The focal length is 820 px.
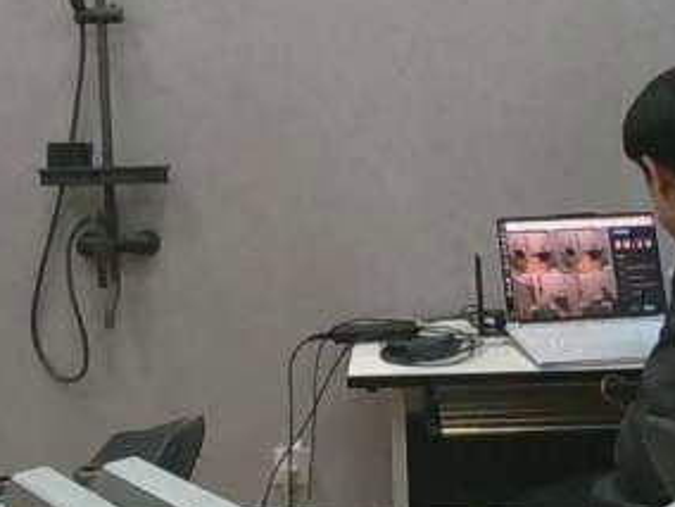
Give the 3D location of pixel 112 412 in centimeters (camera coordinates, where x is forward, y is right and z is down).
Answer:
(184.6, -48.8, 34.6)

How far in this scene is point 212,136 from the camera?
5.777 ft

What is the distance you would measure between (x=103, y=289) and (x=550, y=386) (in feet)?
3.195

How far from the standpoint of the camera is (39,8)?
175.4 centimetres

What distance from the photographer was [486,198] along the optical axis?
1734 millimetres

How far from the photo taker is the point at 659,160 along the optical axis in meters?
1.008

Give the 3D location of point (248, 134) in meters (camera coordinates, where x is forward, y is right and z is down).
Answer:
(1.755, -0.186, -0.256)

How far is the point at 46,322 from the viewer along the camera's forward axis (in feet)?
6.014

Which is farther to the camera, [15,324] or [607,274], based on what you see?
[15,324]

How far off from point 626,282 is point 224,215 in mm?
839

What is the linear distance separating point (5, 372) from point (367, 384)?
2.915 feet

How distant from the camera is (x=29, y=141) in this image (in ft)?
5.870

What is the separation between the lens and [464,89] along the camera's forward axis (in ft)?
5.618

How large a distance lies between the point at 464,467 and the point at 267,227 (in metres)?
0.642

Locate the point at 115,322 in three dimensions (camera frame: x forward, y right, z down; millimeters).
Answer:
(1769, -464, 142)

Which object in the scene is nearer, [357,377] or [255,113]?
[357,377]

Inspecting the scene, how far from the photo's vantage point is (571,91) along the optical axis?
1.698 meters

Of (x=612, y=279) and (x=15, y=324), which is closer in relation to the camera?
(x=612, y=279)

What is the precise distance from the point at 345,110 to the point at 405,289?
0.401 metres

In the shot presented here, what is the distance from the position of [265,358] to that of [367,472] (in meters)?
0.337

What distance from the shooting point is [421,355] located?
1459 mm
